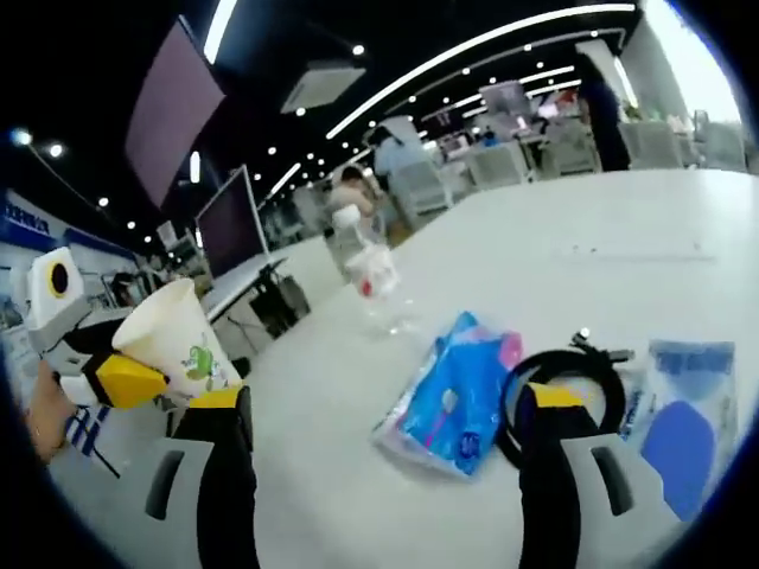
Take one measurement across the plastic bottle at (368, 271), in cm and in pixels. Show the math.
Actual span ≈ 5.8 cm
Endpoints: (351, 280), (392, 259)
Apparent span = √((392 - 351)² + (280 - 259)²) = 46 px
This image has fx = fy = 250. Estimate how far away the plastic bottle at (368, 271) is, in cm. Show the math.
Depth = focal length · actual span / apparent span = 250 · 5.8 / 46 = 31.5 cm
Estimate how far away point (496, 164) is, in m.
1.860
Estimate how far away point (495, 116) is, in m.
2.304
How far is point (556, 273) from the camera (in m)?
0.281
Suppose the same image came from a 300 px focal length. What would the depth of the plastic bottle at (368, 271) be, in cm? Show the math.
Depth = focal length · actual span / apparent span = 300 · 5.8 / 46 = 37.8 cm
